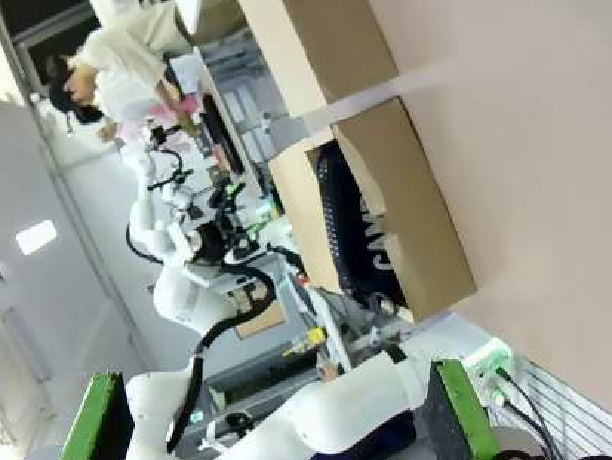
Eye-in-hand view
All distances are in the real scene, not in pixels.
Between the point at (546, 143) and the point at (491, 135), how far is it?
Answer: Roughly 76 millimetres.
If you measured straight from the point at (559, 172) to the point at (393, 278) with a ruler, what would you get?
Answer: Roughly 318 millimetres.
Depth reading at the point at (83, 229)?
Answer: Roughly 5535 millimetres.
